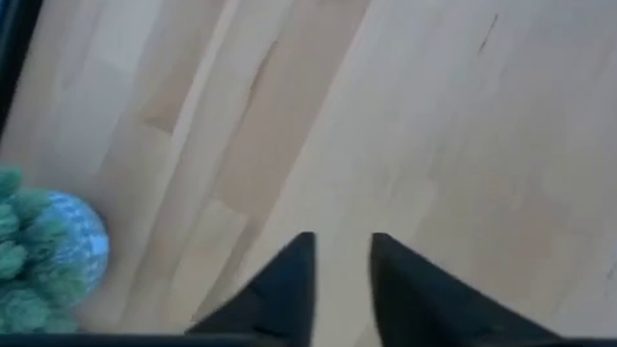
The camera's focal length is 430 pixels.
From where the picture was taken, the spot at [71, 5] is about 32.8 cm away.
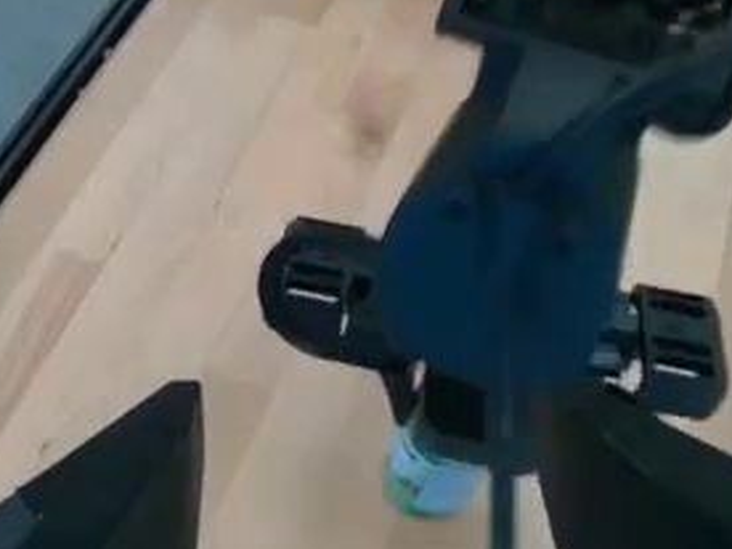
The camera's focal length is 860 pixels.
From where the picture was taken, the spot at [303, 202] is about 59.8 cm away.
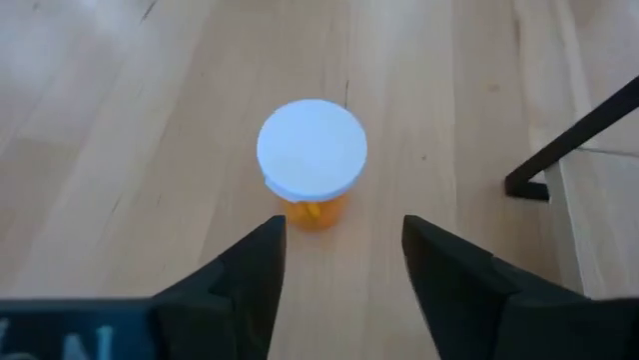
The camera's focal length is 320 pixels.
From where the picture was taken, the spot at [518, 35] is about 24.8 cm away.
